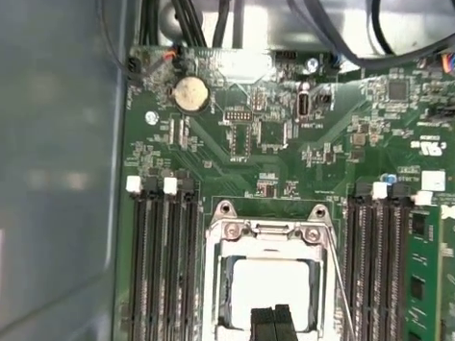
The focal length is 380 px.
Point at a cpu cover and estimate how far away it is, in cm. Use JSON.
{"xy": [267, 235], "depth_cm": 21.7}
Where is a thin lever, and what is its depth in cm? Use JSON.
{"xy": [341, 283], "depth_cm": 21.9}
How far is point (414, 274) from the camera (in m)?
0.208
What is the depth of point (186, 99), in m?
0.223
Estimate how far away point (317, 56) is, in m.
0.229
